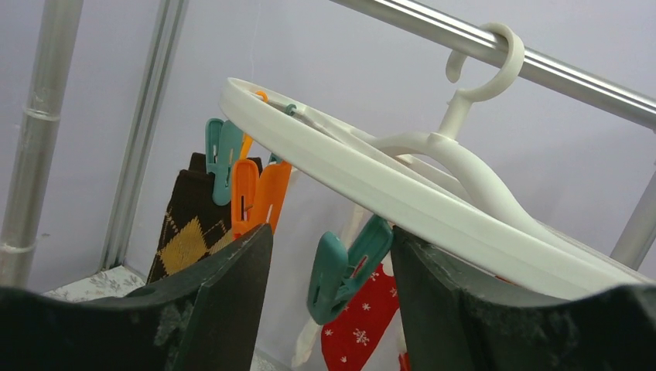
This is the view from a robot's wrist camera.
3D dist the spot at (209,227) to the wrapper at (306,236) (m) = not visible
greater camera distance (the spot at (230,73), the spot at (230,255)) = spot at (230,73)
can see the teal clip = yep
